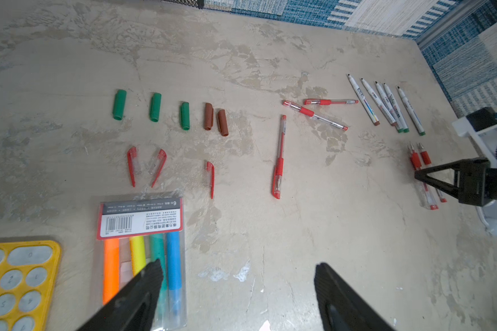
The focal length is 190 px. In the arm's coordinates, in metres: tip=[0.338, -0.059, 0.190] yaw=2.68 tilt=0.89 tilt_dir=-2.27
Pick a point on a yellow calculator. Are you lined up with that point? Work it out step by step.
Yellow calculator: at (14, 289)
Where the gripper would land if lowered straight down: (202, 258)
Error right in the image ≈ -0.177 m
Error up in the image ≈ -0.023 m
Image right, in the arm's axes = (cos(yaw), sin(yaw)) = (cos(2.68), sin(2.68)) = (-0.895, 0.445)
Image up, in the arm's axes = (-sin(yaw), cos(yaw)) = (-0.445, -0.895)
Move = error right × image right + error up × image up = -0.177 × (-0.895, 0.445) + (-0.023) × (-0.445, -0.895) = (0.169, -0.058) m
Goal = tip + move = (0.338, -0.059) + (0.169, -0.058) = (0.507, -0.117) m
Distance to move = √(0.169² + (-0.058)²) = 0.179 m
Lined up (within 0.02 m)? 0.179 ≥ 0.02, so no
